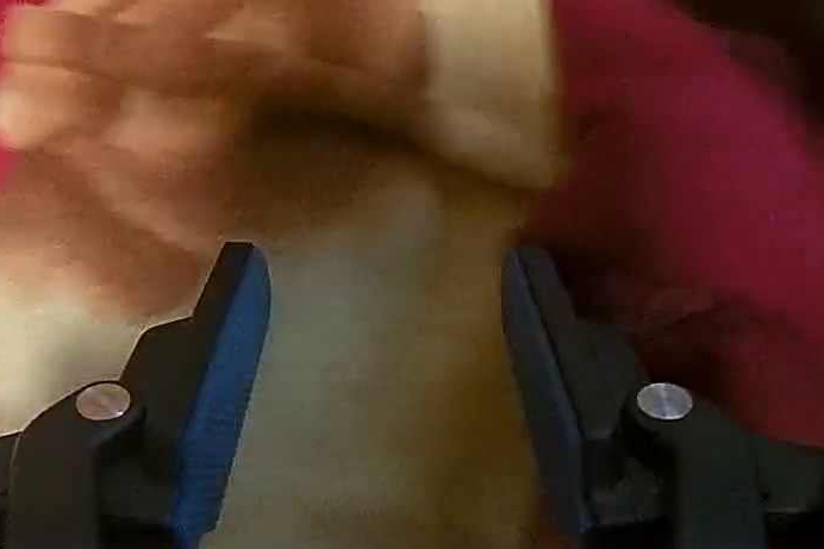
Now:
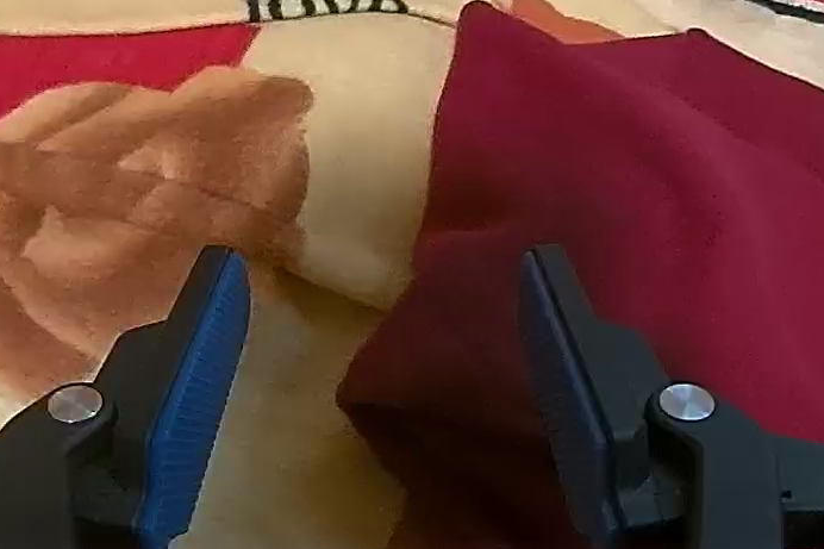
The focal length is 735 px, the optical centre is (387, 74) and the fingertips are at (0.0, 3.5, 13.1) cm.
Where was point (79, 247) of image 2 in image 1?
[171, 132]
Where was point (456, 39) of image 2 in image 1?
out of view
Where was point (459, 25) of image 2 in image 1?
out of view
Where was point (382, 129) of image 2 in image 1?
out of view
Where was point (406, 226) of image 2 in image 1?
[538, 104]
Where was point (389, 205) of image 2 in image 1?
[517, 81]
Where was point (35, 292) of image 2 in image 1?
[122, 186]
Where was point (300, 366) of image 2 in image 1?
[443, 257]
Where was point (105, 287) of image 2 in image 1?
[205, 178]
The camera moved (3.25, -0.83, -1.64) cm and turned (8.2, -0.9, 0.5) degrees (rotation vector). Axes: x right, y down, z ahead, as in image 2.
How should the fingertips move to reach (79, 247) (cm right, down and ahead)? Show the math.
Same point in image 1: (171, 132)
Lens distortion: too large to triangulate
Estimated depth ≈ 16.4 cm
Right of the camera ≈ -7.5 cm
Down from the camera ≈ 4.2 cm
From the fingertips = (right, down, depth) - fingertips = (-7.5, 4.2, 16.4) - (0.0, 3.5, 13.1) = (-7.5, 0.7, 3.3) cm
Between the fingers? no
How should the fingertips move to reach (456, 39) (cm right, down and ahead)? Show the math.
Same point in image 1: out of view, so can't triangulate
Estimated depth ≈ 22.1 cm
Right of the camera = (x - centre x) · depth / focal length = (456 - 387) · 22.1 / 735 = 2.1 cm
Down from the camera = (y - centre y) · depth / focal length = (39 - 74) · 22.1 / 735 = -1.1 cm
From the fingertips = (right, down, depth) - fingertips = (2.1, -1.1, 22.1) - (0.0, 3.5, 13.1) = (2.1, -4.6, 9.0) cm
Between the fingers? no
